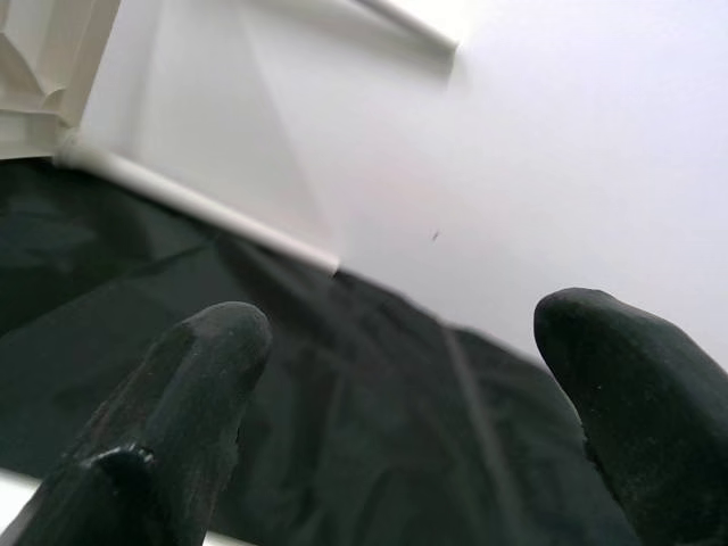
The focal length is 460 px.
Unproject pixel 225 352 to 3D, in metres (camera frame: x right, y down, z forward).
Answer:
(-0.022, 0.014, 0.074)

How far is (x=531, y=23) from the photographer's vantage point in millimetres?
567

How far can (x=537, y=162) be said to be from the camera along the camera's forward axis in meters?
0.598

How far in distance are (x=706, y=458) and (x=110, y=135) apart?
0.706 meters

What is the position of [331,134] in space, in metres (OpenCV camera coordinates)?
(-0.038, -0.172, 0.606)

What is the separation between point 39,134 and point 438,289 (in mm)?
506

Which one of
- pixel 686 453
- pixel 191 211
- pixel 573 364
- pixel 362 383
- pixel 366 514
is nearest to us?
pixel 686 453

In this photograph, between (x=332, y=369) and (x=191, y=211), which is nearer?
(x=332, y=369)

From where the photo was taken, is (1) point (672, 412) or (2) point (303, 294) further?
(2) point (303, 294)

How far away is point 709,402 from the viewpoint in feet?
0.197

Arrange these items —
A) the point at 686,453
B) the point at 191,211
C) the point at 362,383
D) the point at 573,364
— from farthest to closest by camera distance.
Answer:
the point at 191,211
the point at 362,383
the point at 573,364
the point at 686,453

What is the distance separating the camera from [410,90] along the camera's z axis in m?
0.590

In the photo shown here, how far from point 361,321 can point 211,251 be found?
179 mm

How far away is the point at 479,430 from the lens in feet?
1.215

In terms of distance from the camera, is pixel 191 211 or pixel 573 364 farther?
pixel 191 211

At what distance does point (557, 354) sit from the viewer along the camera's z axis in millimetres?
89

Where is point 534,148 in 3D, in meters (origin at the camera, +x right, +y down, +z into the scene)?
(0.226, -0.153, 0.595)

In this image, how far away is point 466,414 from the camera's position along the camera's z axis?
389mm

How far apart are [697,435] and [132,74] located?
0.699 m

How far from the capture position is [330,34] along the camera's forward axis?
58.2cm

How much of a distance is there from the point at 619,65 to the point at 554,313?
2.025 feet

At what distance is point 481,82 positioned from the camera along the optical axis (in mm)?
585

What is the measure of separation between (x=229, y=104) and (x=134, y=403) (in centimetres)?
60.7
